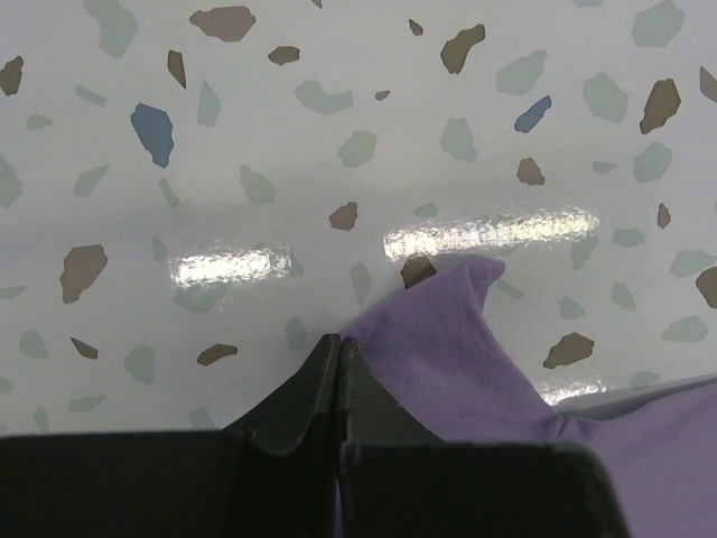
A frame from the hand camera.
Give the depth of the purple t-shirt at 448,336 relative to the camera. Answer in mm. 152 mm
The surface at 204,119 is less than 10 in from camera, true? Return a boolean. true
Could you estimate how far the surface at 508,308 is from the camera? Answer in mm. 155 mm
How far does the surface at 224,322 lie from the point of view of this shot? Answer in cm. 15.1 cm
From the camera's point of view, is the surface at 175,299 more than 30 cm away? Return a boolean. false
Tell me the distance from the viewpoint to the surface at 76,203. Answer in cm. 14.7 cm
